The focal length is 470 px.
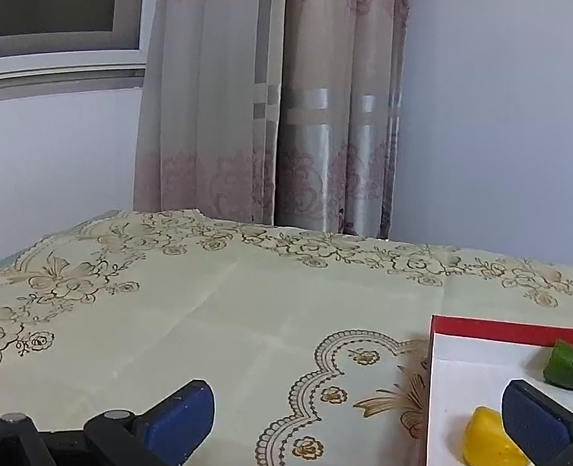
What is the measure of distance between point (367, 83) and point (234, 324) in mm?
806

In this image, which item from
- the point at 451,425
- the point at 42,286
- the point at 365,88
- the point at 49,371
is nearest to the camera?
the point at 451,425

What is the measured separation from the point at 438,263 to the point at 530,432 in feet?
1.37

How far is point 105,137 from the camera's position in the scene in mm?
889

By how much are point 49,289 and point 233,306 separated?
0.20m

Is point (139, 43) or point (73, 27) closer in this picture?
point (73, 27)

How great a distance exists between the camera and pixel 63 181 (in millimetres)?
843

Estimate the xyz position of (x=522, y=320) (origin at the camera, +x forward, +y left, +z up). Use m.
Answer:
(0.380, -0.209, -0.076)

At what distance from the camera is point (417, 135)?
1235 mm

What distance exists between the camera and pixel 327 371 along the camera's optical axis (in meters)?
0.32

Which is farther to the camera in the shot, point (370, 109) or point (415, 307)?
point (370, 109)

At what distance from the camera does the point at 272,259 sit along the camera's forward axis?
508mm

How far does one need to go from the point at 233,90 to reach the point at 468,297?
56.2 centimetres

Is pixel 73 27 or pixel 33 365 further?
pixel 73 27

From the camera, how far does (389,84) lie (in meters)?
1.11

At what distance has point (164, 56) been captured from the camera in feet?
2.64

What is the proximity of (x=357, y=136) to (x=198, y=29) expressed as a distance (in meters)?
0.46

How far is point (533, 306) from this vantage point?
0.40 m

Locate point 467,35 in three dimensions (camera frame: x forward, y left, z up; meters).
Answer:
(1.084, -0.447, 0.520)

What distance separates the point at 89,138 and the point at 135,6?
0.28 m

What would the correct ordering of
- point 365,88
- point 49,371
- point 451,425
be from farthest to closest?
point 365,88, point 49,371, point 451,425

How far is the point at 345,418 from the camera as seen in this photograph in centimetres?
27.1

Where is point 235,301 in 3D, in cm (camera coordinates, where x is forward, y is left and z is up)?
(41.8, 4.6, -6.0)
